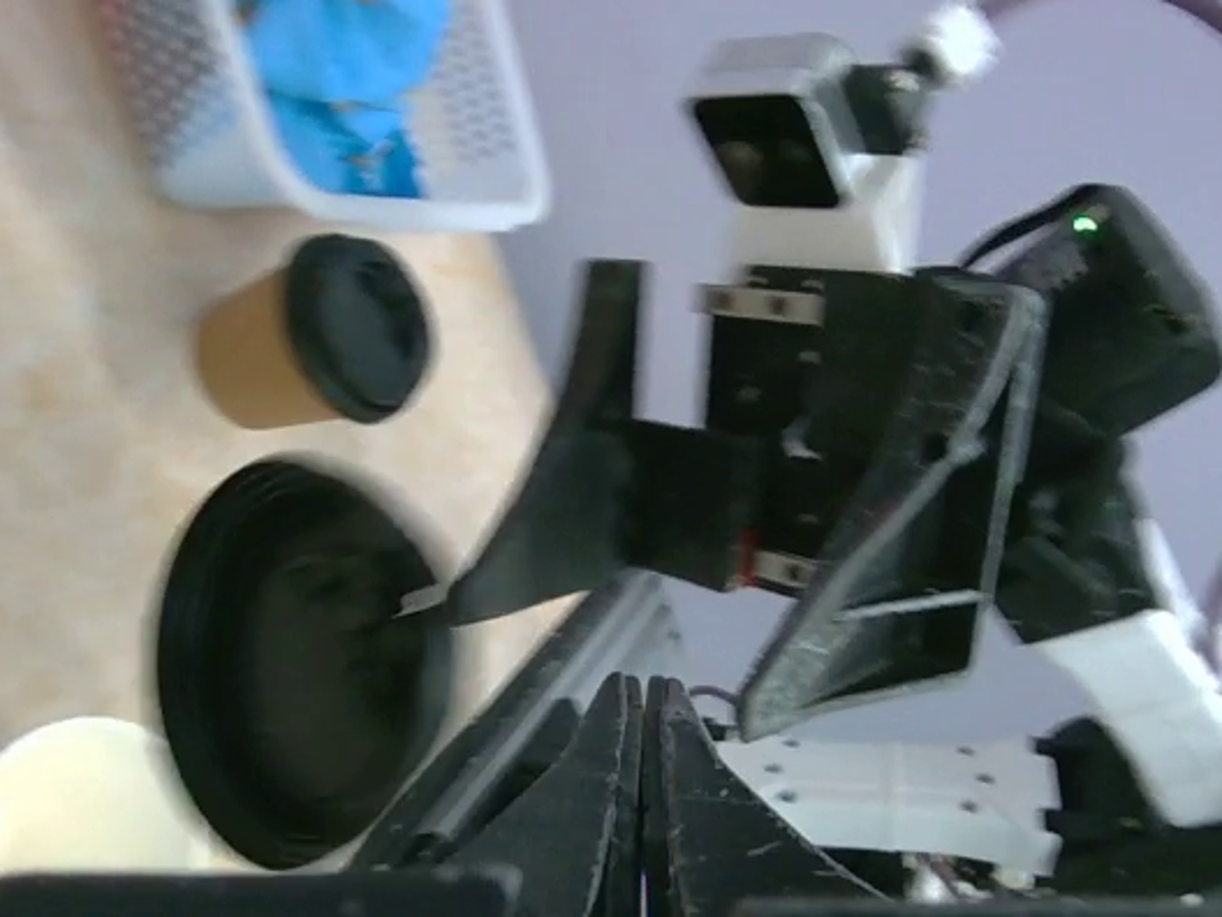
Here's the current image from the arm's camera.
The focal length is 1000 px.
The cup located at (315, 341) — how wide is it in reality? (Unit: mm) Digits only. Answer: 110
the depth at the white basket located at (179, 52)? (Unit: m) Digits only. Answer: 0.445
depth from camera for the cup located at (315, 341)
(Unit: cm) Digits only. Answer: 44.0
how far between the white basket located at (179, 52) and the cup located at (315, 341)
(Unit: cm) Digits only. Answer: 14.7
